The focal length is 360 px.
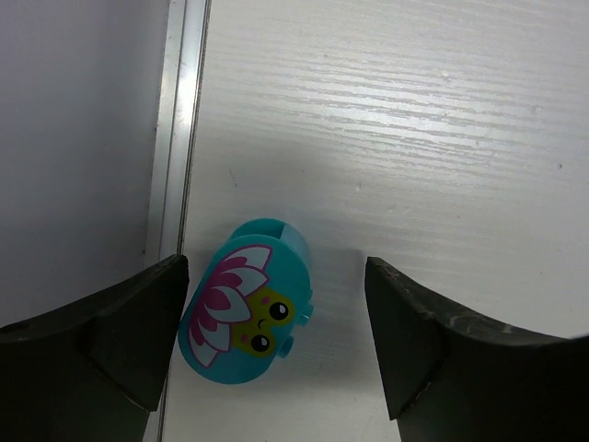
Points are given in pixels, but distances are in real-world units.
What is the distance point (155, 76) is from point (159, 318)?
0.100 meters

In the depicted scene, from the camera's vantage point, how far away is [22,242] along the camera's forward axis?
121 mm

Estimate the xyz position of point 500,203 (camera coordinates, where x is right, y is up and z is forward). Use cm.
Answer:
(9.0, 0.9, 15.1)

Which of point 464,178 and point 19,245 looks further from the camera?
point 464,178

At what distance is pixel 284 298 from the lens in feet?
0.410

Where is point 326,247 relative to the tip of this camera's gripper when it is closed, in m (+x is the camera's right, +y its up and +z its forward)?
(0.022, 0.007, 0.010)

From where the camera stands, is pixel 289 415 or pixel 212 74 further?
pixel 289 415

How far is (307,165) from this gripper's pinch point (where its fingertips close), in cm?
4.4

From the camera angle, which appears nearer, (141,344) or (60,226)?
(141,344)

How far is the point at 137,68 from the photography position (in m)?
0.146

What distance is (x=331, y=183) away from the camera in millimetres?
153

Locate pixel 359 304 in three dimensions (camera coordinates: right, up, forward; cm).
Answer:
(3.3, -3.6, 16.4)

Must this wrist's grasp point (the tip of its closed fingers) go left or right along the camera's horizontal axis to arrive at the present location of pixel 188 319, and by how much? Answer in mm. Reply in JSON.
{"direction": "left", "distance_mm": 31}

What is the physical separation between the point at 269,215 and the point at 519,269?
0.367ft

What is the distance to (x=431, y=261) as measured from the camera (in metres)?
0.158

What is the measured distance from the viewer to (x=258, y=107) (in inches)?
5.86

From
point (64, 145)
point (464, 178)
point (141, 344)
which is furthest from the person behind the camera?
point (464, 178)

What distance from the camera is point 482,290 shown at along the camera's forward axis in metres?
0.159

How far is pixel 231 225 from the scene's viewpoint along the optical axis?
15.9 cm

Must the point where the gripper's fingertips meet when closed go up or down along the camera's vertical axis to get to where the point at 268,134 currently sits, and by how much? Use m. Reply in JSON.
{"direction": "up", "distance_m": 0.054}

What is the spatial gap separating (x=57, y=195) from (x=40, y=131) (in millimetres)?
23

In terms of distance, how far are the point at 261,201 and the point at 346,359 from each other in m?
0.084

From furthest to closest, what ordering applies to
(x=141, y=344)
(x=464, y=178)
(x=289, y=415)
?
1. (x=289, y=415)
2. (x=464, y=178)
3. (x=141, y=344)

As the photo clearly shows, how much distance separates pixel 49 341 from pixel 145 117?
11.2cm

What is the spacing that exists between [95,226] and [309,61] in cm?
11.2

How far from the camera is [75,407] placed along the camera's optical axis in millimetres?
73

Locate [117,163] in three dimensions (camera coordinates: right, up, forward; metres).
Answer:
(-0.072, 0.026, 0.152)
